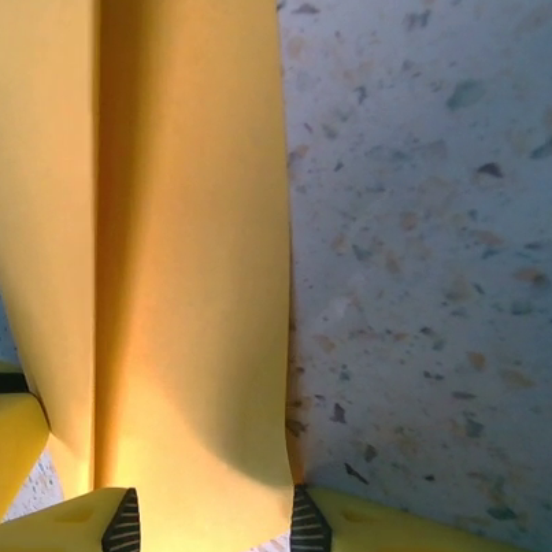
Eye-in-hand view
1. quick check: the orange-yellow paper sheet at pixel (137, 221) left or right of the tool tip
left
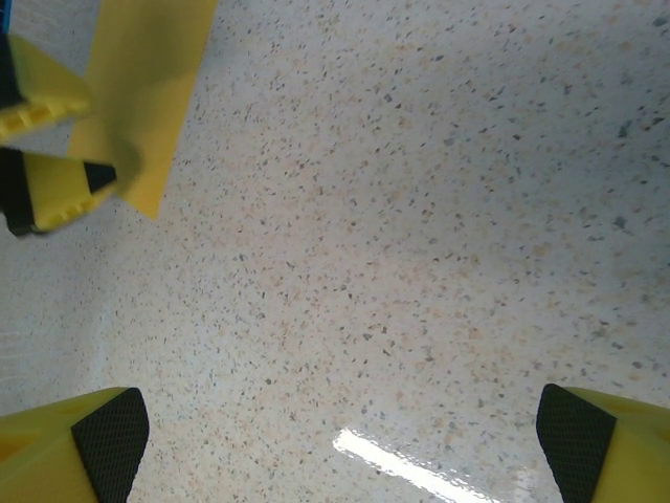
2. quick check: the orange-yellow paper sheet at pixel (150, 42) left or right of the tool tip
left
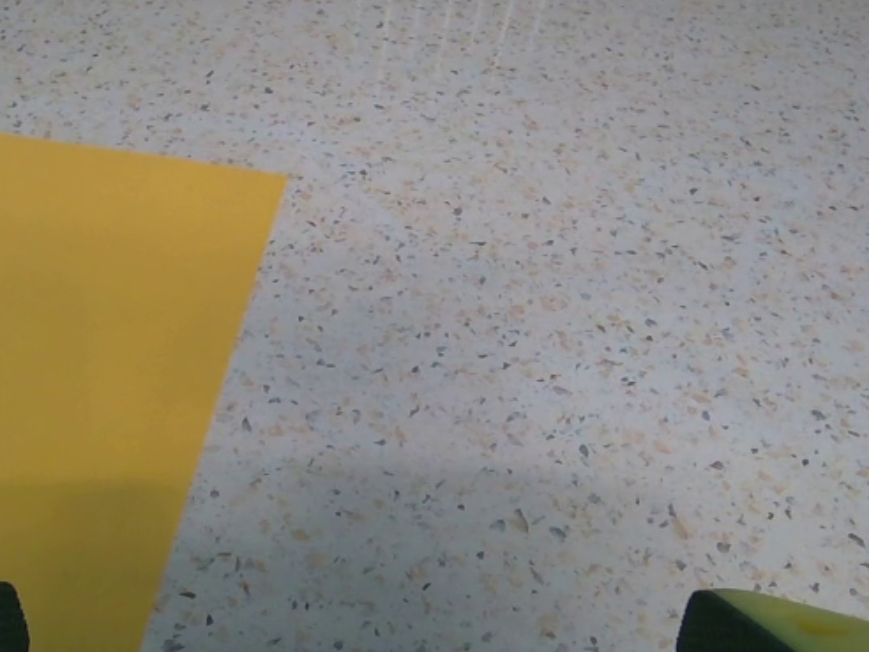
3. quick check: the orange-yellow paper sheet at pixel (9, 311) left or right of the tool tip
left
